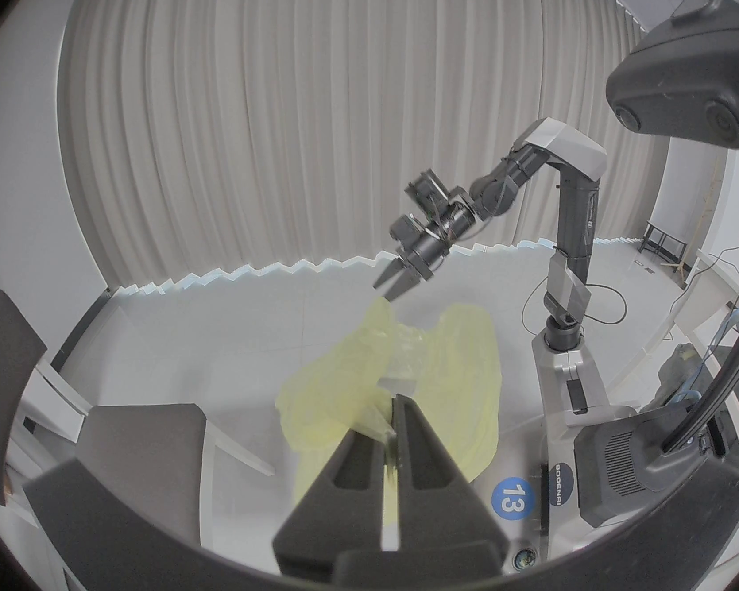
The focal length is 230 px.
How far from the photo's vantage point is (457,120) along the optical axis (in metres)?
1.096

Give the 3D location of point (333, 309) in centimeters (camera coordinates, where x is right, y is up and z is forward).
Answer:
(-19.4, -7.6, 122.5)

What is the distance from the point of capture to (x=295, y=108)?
95.4 cm

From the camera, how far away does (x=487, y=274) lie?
144.7cm

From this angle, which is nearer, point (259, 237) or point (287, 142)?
point (287, 142)

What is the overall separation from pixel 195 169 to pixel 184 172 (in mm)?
114

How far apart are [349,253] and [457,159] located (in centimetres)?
95.7

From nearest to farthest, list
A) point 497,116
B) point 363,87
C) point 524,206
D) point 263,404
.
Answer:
point 263,404, point 363,87, point 497,116, point 524,206

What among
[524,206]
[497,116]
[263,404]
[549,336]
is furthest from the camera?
[524,206]

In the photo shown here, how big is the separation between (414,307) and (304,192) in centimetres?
92.1

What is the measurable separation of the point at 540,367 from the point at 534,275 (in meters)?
1.299

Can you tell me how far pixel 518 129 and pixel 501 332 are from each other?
4.248 feet

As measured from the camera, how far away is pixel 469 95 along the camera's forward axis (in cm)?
98.4

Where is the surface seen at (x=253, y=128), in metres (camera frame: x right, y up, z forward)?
(-0.665, 0.913, 1.006)

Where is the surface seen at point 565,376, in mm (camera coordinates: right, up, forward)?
(418, -182, 380)

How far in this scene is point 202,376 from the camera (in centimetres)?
87.4

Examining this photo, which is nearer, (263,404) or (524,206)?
(263,404)

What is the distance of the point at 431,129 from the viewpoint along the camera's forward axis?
1119 millimetres

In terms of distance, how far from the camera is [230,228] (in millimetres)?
1329

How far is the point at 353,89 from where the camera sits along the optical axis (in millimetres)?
949

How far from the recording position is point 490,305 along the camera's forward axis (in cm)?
121.3

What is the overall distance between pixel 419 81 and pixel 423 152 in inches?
16.69

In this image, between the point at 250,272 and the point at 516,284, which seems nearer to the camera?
the point at 516,284
